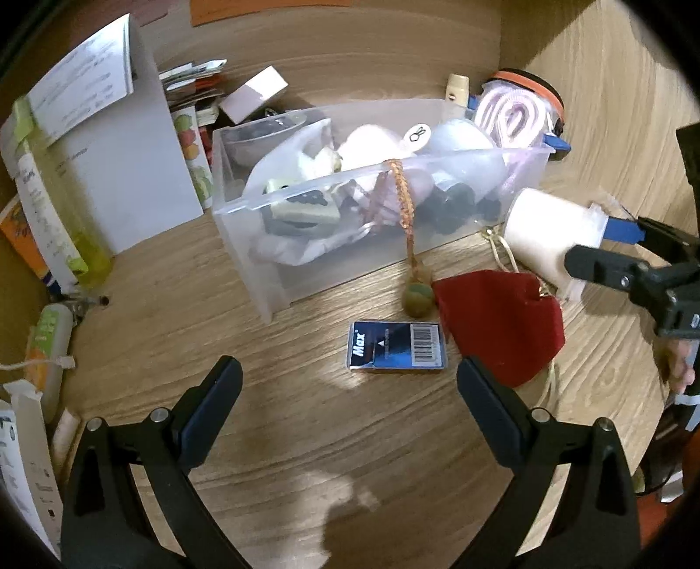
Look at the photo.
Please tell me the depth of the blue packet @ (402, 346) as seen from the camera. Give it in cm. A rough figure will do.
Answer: Roughly 13 centimeters.
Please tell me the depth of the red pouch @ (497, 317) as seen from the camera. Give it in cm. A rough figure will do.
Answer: That's 13 centimeters.
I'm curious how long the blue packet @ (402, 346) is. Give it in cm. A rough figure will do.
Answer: 5 centimeters or so.
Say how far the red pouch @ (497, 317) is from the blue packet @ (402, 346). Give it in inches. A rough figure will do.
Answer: roughly 2 inches
